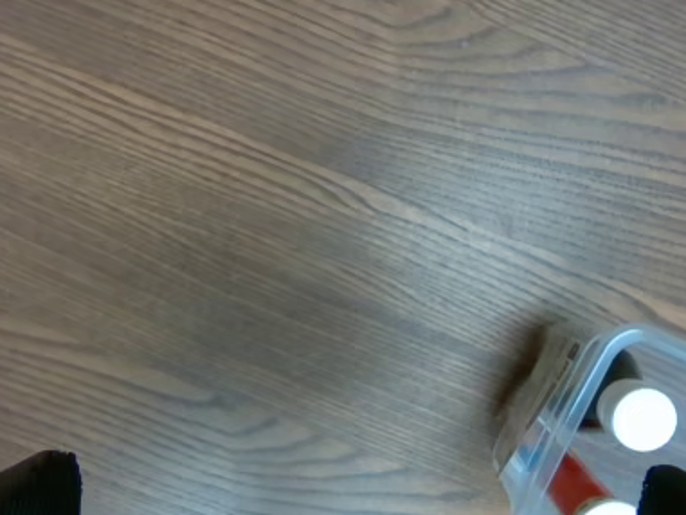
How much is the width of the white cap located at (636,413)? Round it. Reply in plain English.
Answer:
3cm or so.
